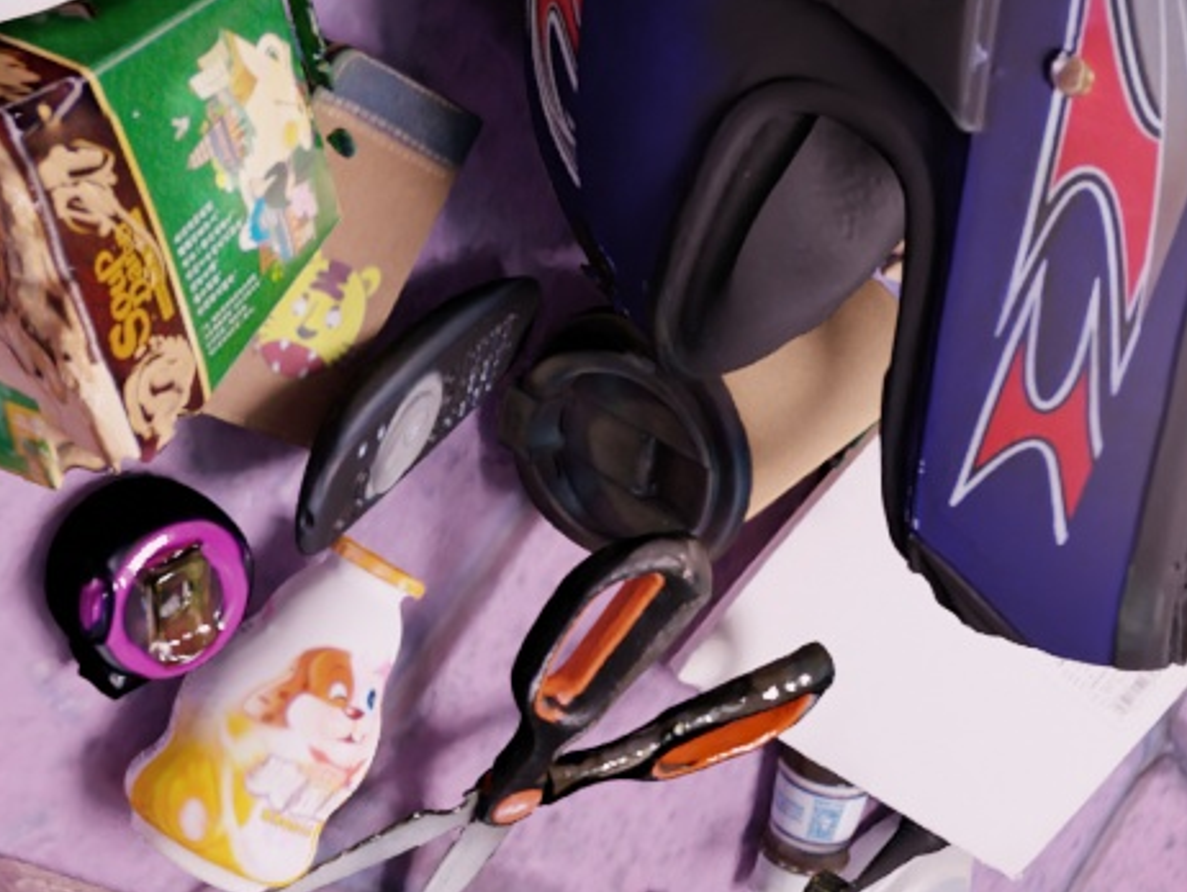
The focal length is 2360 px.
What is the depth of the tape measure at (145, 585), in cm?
68.3
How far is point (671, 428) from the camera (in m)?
0.759
